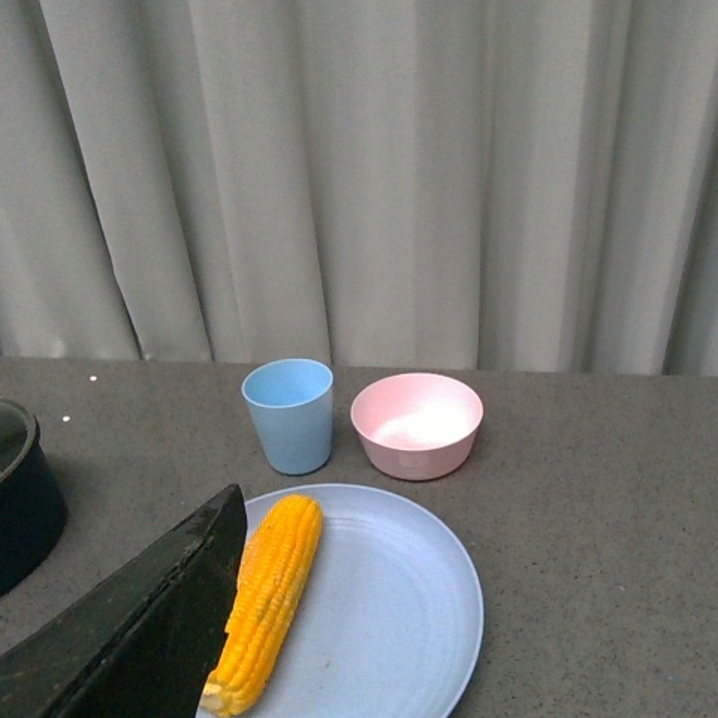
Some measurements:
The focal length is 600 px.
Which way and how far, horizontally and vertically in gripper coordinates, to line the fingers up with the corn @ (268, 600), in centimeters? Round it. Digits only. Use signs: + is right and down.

-11, 24

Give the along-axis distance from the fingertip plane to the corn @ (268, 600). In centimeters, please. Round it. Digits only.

17

